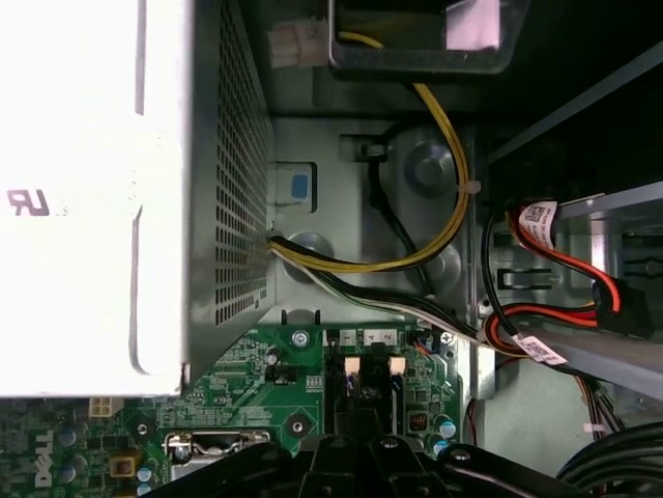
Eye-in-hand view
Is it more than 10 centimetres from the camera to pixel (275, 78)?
Yes.
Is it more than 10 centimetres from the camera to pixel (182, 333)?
No.
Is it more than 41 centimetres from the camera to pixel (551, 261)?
No.
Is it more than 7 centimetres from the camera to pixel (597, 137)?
Yes.
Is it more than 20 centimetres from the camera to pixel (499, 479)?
No.
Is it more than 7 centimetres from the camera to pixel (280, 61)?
Yes.
